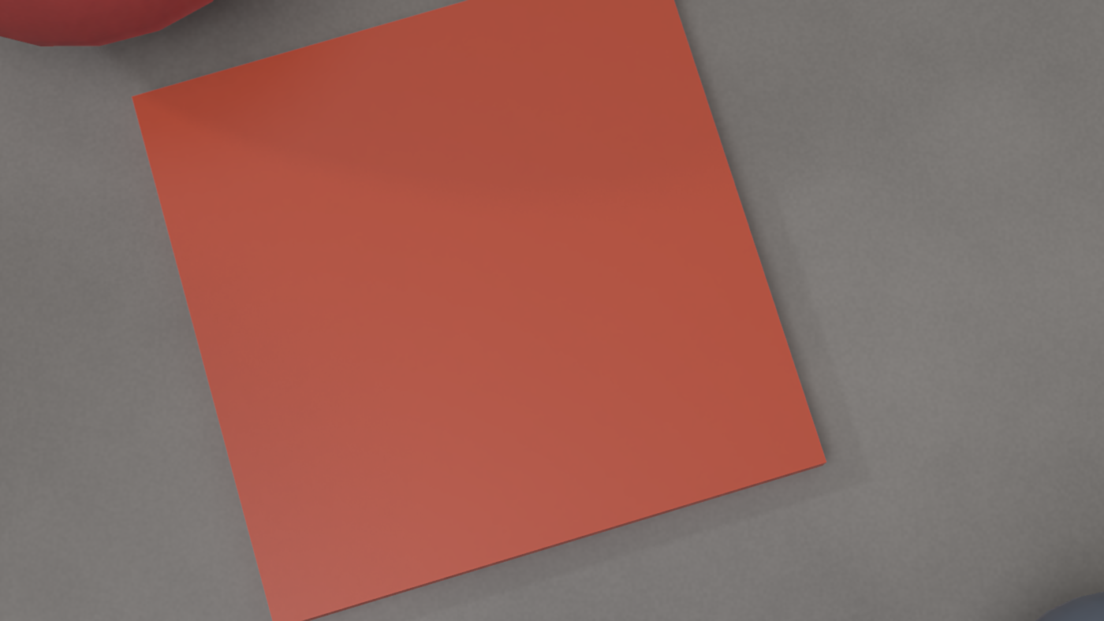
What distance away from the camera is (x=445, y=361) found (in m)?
0.296

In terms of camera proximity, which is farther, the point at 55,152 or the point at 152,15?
the point at 55,152

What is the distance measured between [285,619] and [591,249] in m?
0.073

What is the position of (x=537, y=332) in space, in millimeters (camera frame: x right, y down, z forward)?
(-2, 3, 297)

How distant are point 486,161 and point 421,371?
0.115 feet

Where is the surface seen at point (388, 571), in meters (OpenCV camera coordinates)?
(-0.025, 0.039, 0.290)

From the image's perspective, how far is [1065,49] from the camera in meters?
0.310

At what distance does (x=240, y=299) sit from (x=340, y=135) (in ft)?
0.100

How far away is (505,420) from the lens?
0.966 feet

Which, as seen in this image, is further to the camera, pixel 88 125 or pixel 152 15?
pixel 88 125

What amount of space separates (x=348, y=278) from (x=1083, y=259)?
4.54 inches

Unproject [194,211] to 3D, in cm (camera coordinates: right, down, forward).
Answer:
(-5.6, -1.5, 30.1)

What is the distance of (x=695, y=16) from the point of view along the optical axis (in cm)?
31.2

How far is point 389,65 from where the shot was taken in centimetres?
30.6

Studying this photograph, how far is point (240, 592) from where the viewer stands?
11.58 inches

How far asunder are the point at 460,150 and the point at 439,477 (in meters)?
0.052

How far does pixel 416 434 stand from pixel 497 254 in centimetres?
3.1

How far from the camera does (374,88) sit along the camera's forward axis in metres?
0.305

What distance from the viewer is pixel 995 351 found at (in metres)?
0.301

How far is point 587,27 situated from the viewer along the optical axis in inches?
12.07
